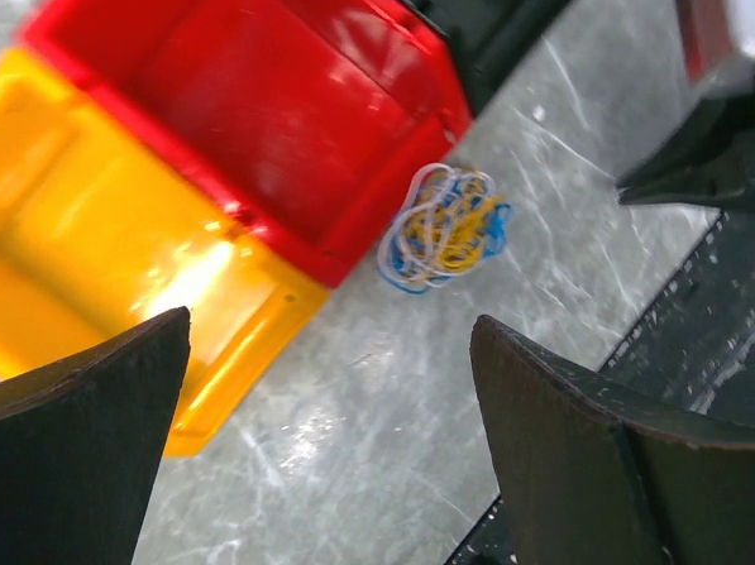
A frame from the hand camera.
### Moving sideways, through which edge could the yellow bin near [76, 236] leave the frame after the shorter trip: right or left?
left

### Imagine arms parked at each side of the frame. Which arm, left or right, would need to stretch more to reach the yellow bin near [76, 236]?
right

